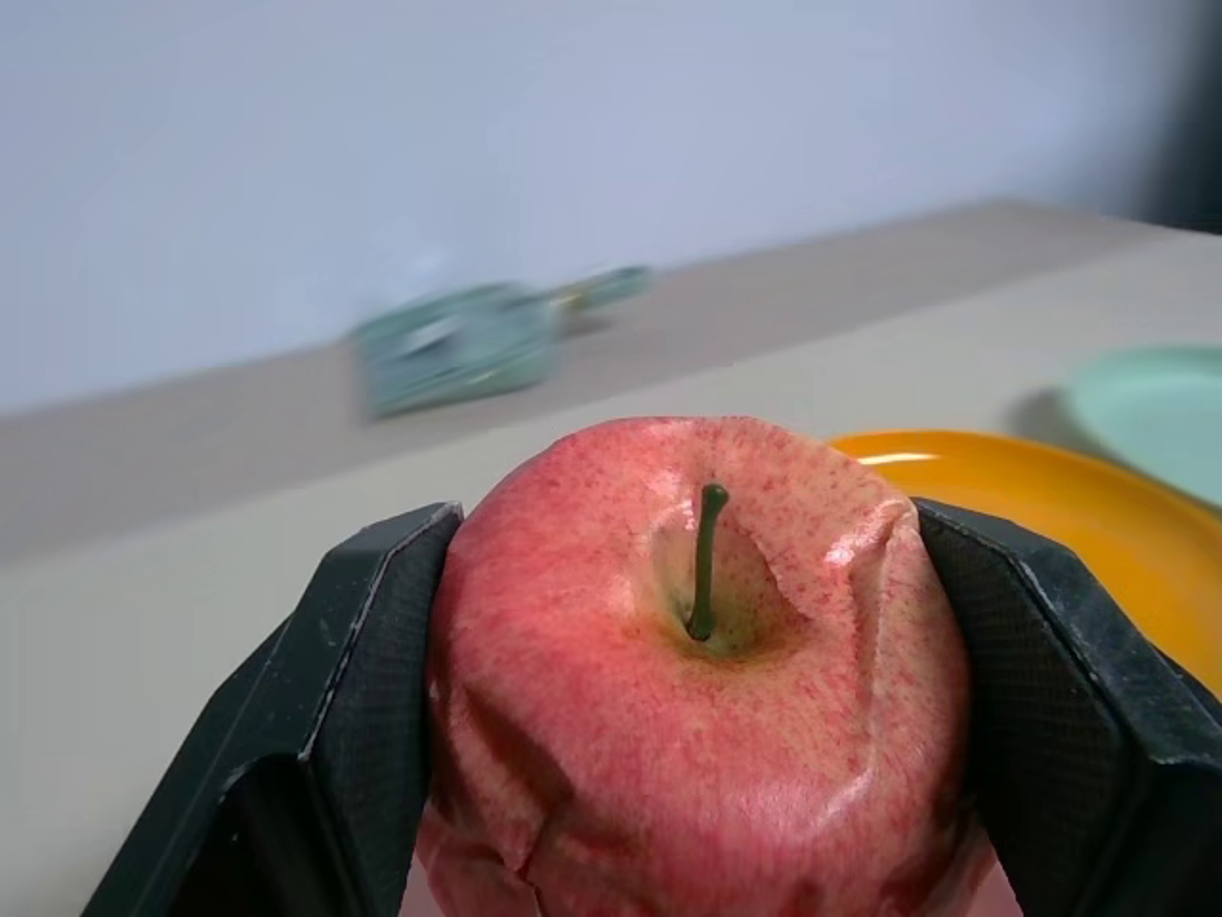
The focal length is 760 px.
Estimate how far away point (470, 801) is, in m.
0.072
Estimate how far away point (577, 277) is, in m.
0.611
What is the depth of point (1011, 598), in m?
0.071
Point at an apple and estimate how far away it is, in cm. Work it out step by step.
Pixel: (697, 660)
Opposite edges: (428, 666), (967, 666)
Apparent size = 967 − 428 = 539 px
Physical size ≈ 5.6 cm
Distance = focal length × physical size ÷ apparent size = 760 × 5.6 ÷ 539 = 7.9 cm
